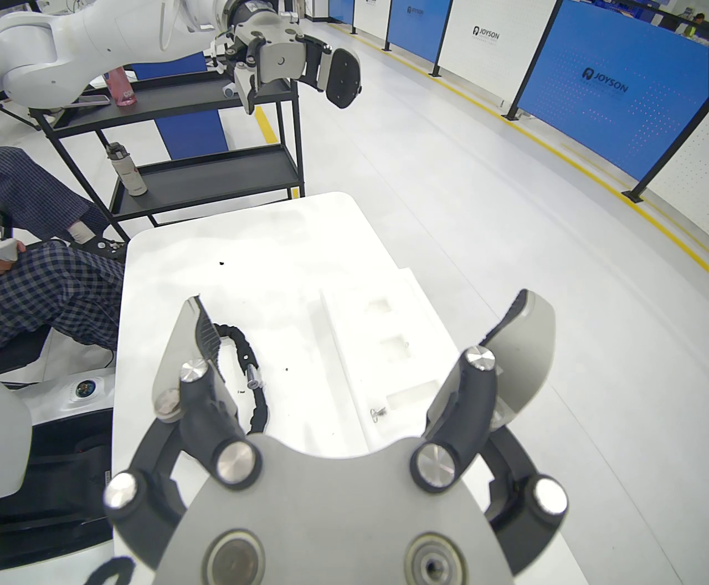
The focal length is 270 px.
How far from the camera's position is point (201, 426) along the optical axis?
0.07 m

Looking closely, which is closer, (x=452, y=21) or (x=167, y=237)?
(x=167, y=237)

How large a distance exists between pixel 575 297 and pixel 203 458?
1.80m

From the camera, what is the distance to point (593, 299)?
1318 millimetres

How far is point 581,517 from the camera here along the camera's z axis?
0.78m

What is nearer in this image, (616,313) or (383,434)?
(383,434)

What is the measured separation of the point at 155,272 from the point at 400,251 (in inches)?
45.68

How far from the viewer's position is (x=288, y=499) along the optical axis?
0.175 feet

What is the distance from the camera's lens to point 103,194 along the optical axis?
5.652ft

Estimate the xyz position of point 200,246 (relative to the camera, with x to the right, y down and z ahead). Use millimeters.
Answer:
(-348, -81, 644)

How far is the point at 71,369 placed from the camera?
1.06 metres

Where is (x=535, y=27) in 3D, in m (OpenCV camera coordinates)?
(1.856, -2.403, 2.248)

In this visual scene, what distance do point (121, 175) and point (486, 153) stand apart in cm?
252.3

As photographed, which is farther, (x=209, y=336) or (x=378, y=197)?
(x=378, y=197)

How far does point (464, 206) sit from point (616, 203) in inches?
52.95

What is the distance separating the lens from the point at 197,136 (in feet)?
5.70

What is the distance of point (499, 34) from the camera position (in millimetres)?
2558
